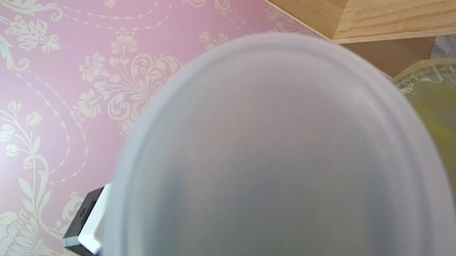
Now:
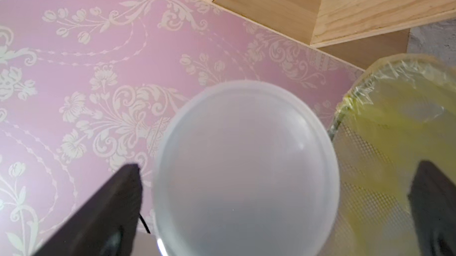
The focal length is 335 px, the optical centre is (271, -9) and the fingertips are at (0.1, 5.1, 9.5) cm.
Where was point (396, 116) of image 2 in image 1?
[431, 122]
